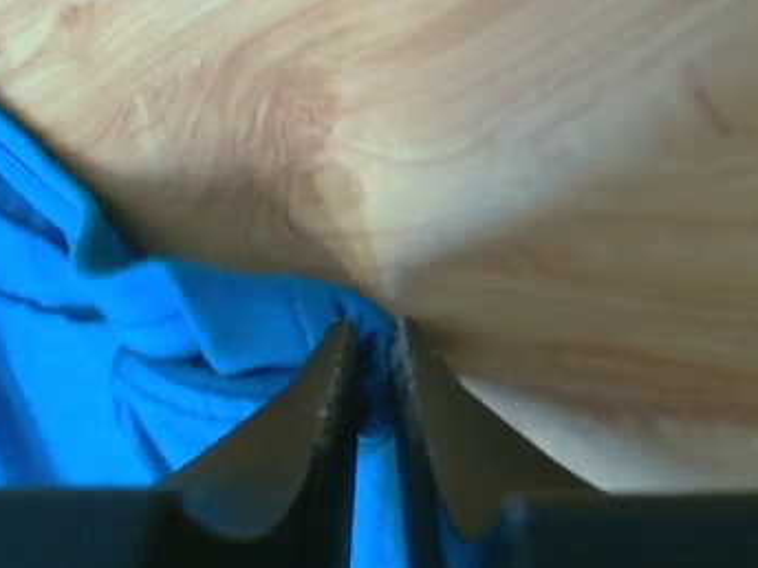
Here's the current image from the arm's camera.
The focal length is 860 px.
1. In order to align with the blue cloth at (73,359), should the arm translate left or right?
left
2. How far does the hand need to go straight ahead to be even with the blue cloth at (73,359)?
about 4.3 cm
